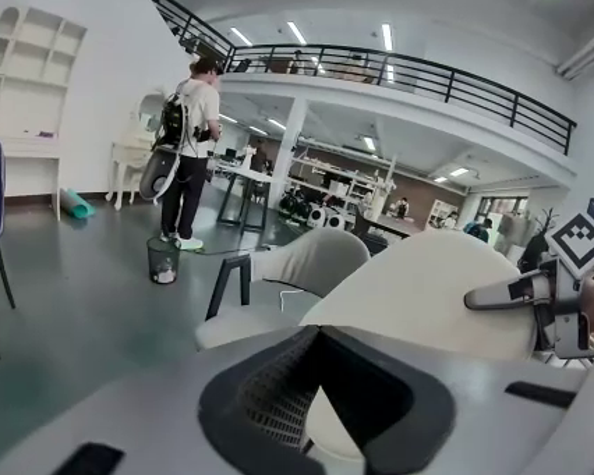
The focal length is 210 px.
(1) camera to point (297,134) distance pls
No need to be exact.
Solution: From the viewpoint of this photo, point (297,134) is 13ft away.
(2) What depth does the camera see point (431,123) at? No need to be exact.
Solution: Relative to the camera, point (431,123) sits at a depth of 9ft.
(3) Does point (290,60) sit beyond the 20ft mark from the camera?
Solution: No
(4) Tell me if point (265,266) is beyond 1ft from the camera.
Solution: Yes
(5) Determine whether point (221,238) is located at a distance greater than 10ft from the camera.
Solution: No
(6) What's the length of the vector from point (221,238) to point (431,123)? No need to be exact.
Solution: The straight-line distance between point (221,238) and point (431,123) is 12ft.
